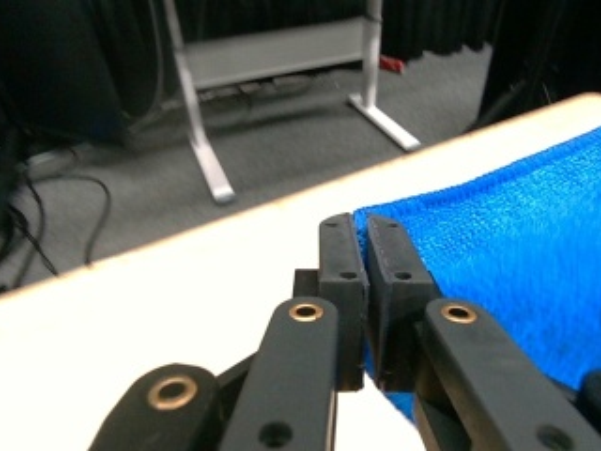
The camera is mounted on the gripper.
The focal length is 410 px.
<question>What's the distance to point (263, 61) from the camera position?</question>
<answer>Depth: 150 centimetres.</answer>
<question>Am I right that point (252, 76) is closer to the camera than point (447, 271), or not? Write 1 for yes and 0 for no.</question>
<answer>0</answer>
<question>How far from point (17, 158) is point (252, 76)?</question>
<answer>About 89 centimetres.</answer>
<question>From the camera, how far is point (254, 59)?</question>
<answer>The depth is 148 centimetres.</answer>
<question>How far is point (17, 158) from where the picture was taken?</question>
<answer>148 centimetres from the camera.</answer>
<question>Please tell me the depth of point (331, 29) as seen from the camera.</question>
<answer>About 153 centimetres.</answer>
